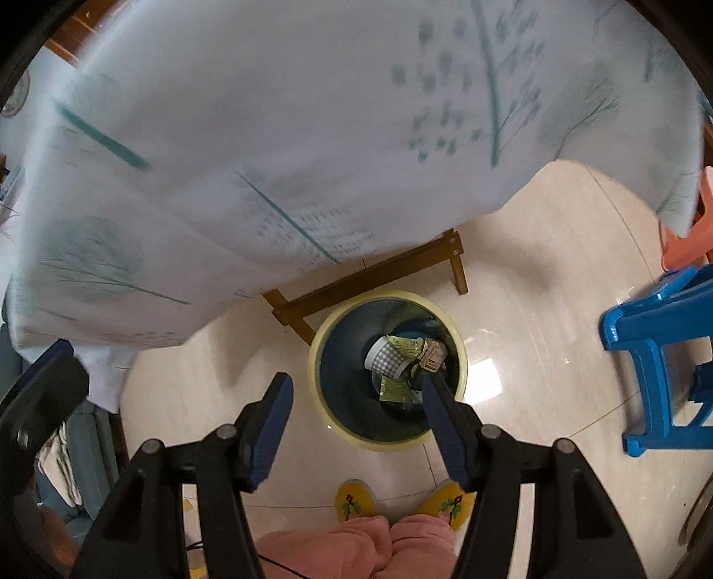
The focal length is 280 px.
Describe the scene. A round bin with some rubbish in it stands on a shiny tiled floor, beneath a white cloth printed with green plants. A person in pink trousers and yellow shoes stands nearby, and a blue plastic stool is on the right. Dark gripper fingers reach in from the bottom of the view.
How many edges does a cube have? 12 edges
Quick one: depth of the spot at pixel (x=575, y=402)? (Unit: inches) 17.4 inches
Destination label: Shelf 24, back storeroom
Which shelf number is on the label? Shelf 24
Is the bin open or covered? Open at the top
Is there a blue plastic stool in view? Yes, there is a blue plastic stool on the right.
